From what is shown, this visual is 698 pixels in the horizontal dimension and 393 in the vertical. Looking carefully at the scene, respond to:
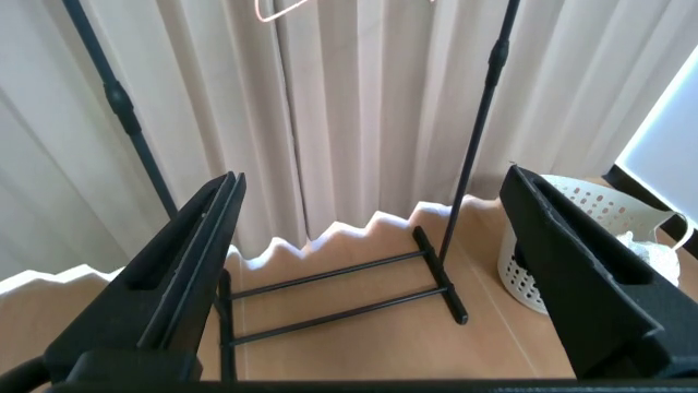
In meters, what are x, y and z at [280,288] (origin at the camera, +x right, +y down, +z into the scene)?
(-0.225, 0.329, 1.252)

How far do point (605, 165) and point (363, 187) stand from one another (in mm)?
1147

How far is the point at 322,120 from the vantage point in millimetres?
1049

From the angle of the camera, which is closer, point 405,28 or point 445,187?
point 405,28

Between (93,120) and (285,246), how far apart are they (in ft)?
2.438

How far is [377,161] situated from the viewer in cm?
119.6

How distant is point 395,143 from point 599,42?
2.244ft

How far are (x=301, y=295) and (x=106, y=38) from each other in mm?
904

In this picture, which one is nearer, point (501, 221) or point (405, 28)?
point (405, 28)

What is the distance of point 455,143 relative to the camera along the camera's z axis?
1.219 meters

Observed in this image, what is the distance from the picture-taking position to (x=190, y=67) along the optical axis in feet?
2.674

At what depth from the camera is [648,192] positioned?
1.447 meters

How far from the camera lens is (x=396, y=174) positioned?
49.74 inches

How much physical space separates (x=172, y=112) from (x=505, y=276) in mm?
1129

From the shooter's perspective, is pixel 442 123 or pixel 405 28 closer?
pixel 405 28

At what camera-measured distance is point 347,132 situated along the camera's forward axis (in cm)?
107.9

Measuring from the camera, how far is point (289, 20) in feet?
2.602

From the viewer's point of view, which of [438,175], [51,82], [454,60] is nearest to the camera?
[51,82]

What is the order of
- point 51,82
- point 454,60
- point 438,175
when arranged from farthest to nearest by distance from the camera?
point 438,175, point 454,60, point 51,82

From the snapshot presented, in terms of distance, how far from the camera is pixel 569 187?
1.175 metres

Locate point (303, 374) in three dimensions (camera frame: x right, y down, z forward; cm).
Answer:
(-12.1, 53.2, 104.7)

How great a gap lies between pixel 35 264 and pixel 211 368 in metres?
0.741

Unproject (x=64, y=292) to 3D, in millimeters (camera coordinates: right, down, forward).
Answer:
(-1008, 351, 1271)
